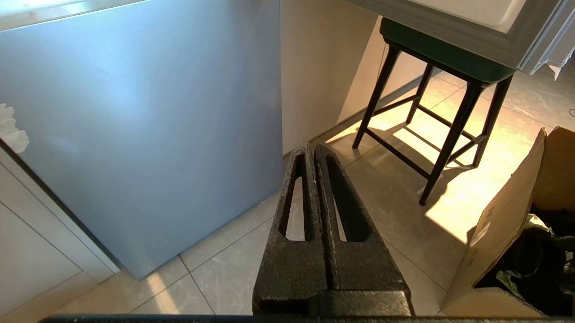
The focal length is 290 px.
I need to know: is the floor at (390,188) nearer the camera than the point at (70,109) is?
no
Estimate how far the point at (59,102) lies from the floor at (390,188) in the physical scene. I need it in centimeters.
Best guess: 110.5 centimeters.
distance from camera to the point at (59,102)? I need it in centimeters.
The depth is 51.1 centimeters.
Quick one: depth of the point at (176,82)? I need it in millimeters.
That's 634 millimeters.
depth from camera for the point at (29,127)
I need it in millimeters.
It's 503 millimeters away.
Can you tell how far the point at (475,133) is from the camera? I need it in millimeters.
The point at (475,133) sits about 1450 millimeters away.
